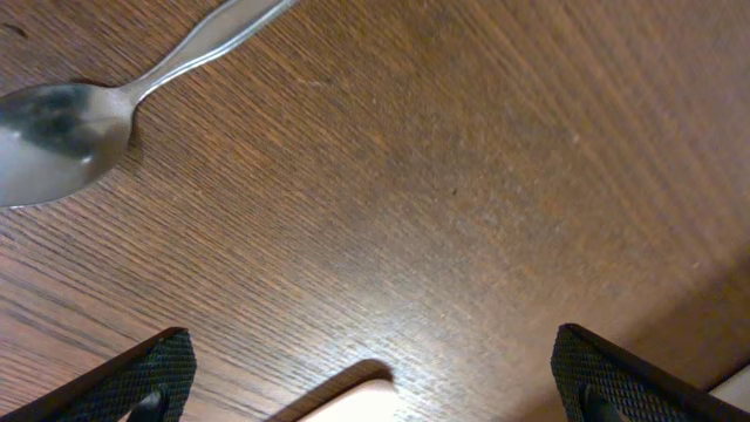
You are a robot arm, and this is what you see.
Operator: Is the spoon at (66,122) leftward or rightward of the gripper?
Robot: Left.
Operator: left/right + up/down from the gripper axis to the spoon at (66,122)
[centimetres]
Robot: 8.4 centimetres left / 4.9 centimetres up.
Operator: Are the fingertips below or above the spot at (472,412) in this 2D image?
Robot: Above.
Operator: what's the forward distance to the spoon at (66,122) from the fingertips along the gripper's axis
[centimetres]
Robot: Roughly 3.2 centimetres.
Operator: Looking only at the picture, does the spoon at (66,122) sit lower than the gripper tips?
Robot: No.
